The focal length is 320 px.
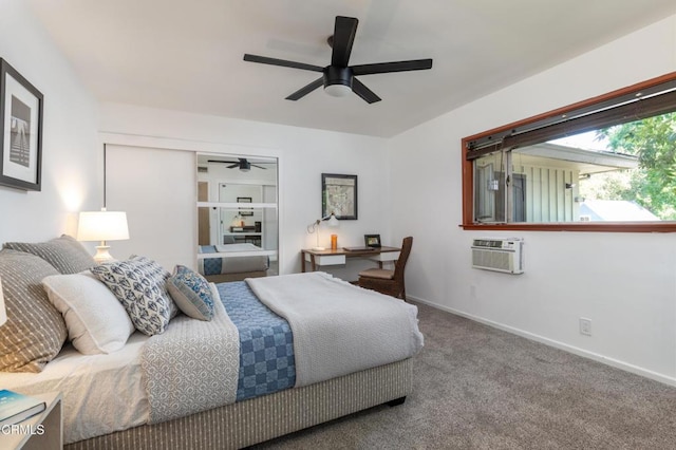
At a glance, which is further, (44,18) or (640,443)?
(44,18)

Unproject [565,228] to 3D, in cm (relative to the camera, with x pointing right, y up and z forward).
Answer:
(195, -3, 271)

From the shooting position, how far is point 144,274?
1.66 metres

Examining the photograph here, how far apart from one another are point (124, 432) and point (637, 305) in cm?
321

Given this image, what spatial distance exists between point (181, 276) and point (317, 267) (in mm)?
2606

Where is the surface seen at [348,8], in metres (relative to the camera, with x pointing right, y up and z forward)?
(0.06, 1.35, 1.98)

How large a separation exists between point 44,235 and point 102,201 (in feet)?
5.01

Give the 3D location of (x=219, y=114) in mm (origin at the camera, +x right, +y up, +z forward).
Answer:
(-1458, 1354, 3883)

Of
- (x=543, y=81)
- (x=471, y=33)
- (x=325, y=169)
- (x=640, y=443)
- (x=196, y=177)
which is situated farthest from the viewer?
(x=325, y=169)

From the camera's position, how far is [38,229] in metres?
2.07

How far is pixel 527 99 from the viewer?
298 cm

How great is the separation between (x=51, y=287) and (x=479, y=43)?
9.75ft

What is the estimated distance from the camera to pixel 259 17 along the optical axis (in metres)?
2.06

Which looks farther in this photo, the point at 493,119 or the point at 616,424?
the point at 493,119

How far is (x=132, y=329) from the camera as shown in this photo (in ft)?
4.96

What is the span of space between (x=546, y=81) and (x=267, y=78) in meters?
2.50

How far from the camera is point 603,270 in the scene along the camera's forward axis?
2.47 m

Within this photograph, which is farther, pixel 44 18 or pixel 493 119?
pixel 493 119

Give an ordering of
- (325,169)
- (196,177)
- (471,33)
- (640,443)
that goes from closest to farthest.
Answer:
(640,443)
(471,33)
(196,177)
(325,169)

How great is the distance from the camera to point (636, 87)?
7.39 ft

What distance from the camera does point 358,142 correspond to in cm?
486

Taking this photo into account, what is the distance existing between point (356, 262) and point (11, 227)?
3.78 m

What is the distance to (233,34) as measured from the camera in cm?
225
